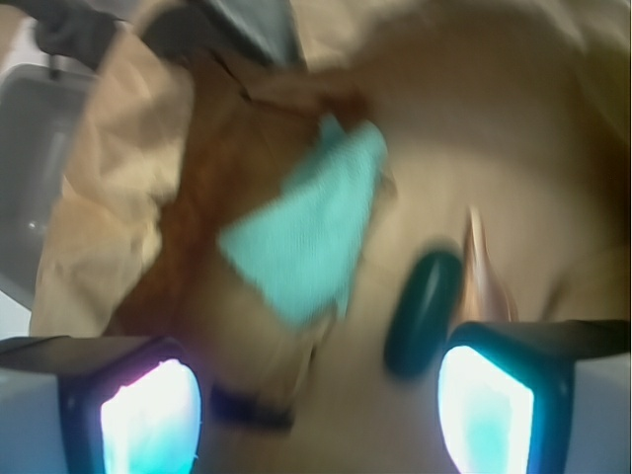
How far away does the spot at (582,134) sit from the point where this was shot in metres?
0.145 m.
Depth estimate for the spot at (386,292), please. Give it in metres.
0.181 m.
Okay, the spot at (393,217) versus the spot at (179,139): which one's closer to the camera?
The spot at (179,139).
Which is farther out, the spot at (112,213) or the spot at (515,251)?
The spot at (515,251).
